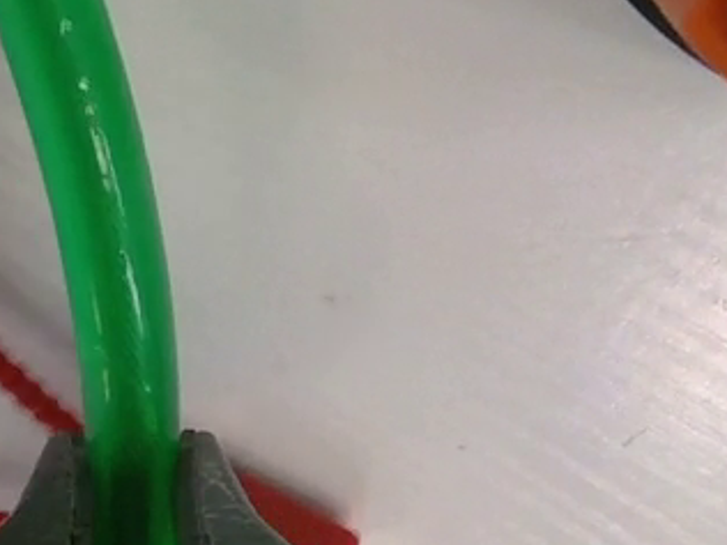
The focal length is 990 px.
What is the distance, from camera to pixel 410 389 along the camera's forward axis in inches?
6.27

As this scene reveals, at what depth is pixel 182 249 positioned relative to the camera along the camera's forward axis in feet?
0.50

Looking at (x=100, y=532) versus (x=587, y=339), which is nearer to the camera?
(x=100, y=532)

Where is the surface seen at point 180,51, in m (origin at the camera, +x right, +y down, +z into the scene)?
(-0.026, -0.031, 0.139)

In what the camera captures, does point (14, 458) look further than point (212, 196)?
Yes

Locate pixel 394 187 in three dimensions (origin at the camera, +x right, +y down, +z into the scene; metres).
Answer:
(0.004, -0.012, 0.145)

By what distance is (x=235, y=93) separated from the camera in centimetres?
14.1

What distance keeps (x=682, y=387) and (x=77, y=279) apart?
89 mm

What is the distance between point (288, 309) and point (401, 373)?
20 mm

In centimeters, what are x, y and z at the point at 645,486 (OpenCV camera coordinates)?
(4.2, 3.3, 16.2)

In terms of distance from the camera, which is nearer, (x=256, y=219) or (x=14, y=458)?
(x=256, y=219)

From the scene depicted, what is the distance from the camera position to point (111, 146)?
0.382 ft

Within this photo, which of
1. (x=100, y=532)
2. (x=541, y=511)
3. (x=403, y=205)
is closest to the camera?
(x=100, y=532)

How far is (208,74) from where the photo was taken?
14.0cm

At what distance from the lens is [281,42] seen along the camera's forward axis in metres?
0.14

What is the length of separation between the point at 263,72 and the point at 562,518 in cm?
8.6

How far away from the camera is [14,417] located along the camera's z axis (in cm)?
17.0

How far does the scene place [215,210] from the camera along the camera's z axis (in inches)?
5.87

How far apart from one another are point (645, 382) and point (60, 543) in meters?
0.09

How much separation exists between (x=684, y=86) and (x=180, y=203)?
6.9 centimetres

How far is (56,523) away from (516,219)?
0.08 meters

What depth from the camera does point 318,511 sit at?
0.17 m

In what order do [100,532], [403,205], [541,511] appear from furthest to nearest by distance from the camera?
[541,511]
[403,205]
[100,532]
